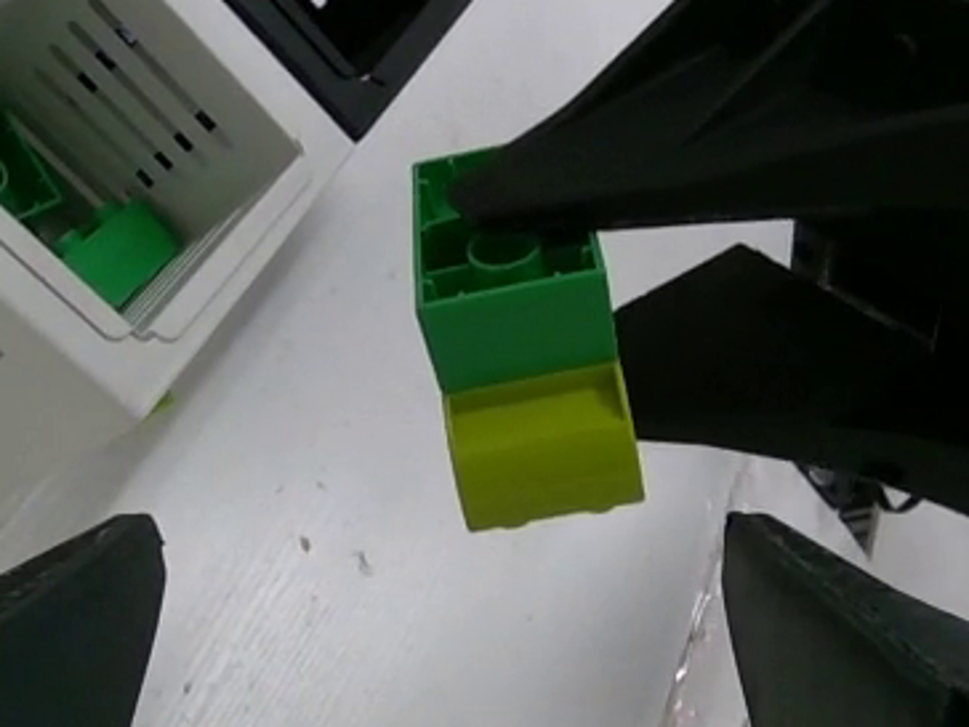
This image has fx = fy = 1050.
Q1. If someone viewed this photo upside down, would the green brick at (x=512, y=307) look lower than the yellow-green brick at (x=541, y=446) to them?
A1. yes

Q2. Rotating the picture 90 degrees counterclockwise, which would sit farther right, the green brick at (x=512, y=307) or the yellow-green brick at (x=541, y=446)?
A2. the yellow-green brick

